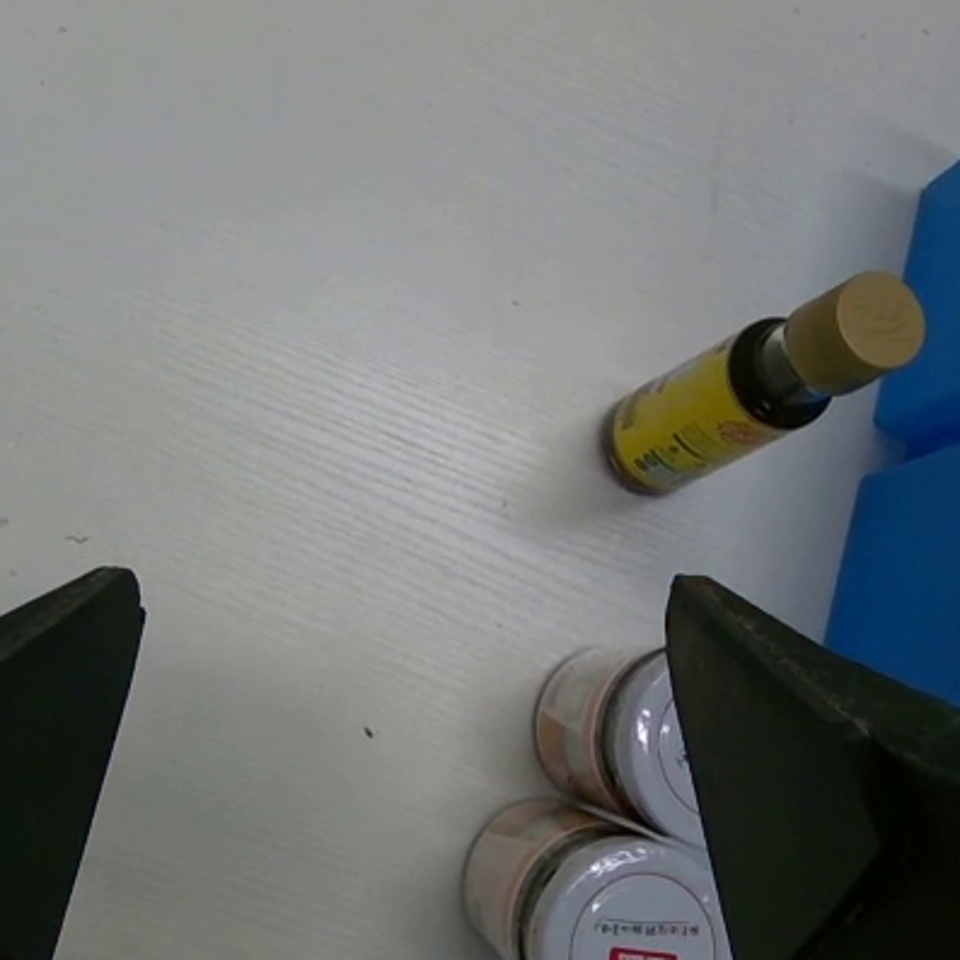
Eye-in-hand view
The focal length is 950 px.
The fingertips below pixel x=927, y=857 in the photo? No.
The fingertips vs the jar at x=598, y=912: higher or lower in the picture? In the picture, the fingertips appear higher than the jar at x=598, y=912.
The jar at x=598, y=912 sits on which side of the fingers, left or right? Right, I think.
